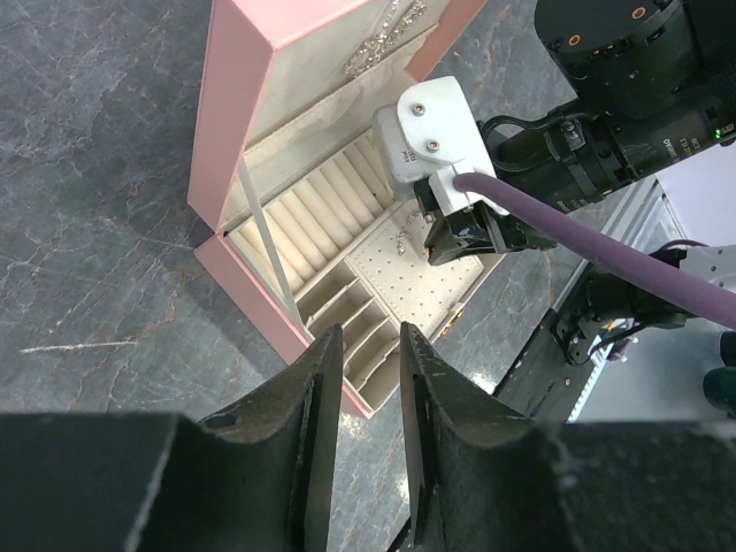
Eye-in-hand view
In camera coordinates, the spot at (136, 437) has a depth of 0.03 m.
In camera coordinates, the spot at (705, 63) has a depth of 0.18 m.
In camera coordinates, the spot at (113, 404) has a depth of 0.31 m.
In camera coordinates, the spot at (591, 37) has a depth of 0.17 m.
